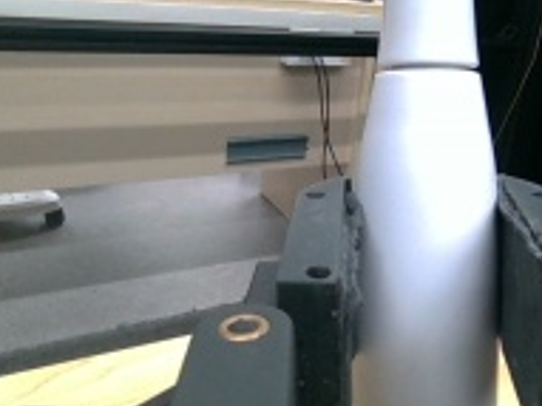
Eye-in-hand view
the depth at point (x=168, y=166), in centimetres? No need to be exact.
141 centimetres
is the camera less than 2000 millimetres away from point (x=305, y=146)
Yes
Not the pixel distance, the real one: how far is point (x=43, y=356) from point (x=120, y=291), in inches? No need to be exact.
10 inches
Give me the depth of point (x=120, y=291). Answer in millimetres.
1507 millimetres
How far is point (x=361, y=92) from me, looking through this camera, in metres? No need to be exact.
1.53 metres
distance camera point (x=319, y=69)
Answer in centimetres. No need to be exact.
146 centimetres
